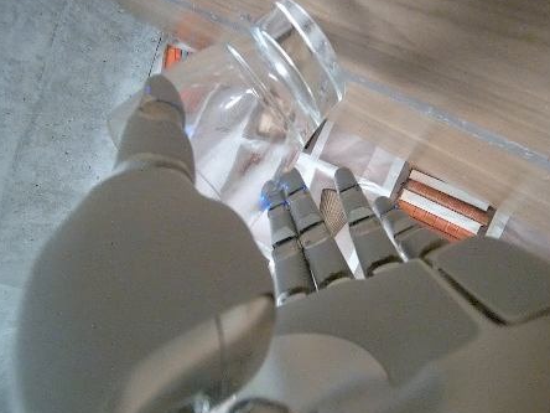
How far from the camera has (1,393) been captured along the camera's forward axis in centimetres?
106.5

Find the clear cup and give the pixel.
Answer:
(266, 75)

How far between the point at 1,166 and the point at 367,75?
0.91m

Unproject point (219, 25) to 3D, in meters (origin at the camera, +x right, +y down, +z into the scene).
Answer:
(-0.065, -0.202, 0.350)

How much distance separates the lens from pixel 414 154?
0.37 metres

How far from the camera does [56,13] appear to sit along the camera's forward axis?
0.68m

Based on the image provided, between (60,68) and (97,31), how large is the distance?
0.12 metres

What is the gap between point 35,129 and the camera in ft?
2.48

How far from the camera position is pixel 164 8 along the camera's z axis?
0.46 m

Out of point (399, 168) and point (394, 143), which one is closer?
point (394, 143)

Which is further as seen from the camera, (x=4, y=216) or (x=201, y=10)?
(x=4, y=216)

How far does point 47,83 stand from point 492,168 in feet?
3.02

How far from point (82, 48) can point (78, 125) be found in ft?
0.60

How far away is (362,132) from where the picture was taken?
442 mm

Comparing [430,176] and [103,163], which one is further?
[103,163]

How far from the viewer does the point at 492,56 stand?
11.7 cm

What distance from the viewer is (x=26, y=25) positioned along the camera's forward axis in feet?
2.15

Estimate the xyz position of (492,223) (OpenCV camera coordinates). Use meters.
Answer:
(0.333, 0.024, 0.388)
